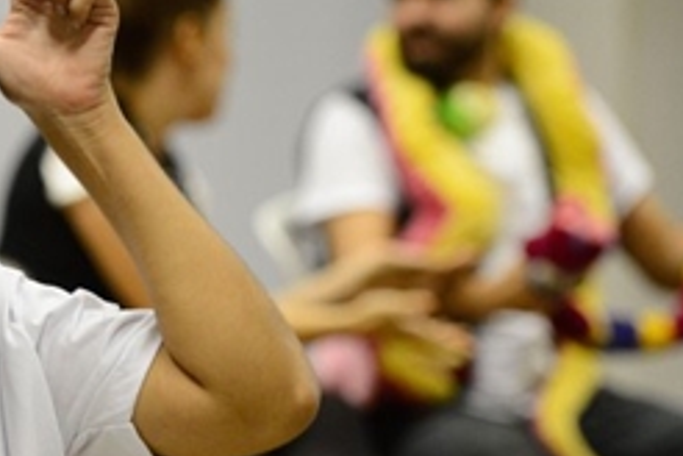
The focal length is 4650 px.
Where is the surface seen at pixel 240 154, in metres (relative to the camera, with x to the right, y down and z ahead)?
(-0.18, -0.13, 8.23)

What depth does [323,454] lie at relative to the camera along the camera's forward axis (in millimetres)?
4865

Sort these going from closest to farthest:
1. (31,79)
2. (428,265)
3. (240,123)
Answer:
1. (31,79)
2. (428,265)
3. (240,123)

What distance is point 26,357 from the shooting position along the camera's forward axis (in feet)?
7.99

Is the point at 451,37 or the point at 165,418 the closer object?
the point at 165,418

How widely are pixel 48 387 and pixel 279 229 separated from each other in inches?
140

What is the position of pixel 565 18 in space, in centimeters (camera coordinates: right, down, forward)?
(41, -39, 862)

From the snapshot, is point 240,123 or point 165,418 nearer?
point 165,418

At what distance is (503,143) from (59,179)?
1.00m

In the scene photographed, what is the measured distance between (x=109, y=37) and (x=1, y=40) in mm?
60

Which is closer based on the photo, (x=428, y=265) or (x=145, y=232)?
(x=145, y=232)

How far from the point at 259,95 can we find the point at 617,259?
0.82 m

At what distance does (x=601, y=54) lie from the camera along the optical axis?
27.9 feet

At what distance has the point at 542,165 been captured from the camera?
5.67 metres

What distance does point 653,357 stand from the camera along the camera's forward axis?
8950 mm

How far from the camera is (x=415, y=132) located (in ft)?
18.0

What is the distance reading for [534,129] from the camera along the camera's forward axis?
571 cm

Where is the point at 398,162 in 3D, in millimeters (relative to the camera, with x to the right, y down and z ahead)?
(67, -77, 5502)

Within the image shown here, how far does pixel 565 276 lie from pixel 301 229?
0.41 metres

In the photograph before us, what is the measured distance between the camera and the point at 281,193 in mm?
8060

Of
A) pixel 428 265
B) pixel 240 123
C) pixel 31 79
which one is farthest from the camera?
pixel 240 123

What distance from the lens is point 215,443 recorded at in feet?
7.91

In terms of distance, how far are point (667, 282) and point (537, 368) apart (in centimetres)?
41
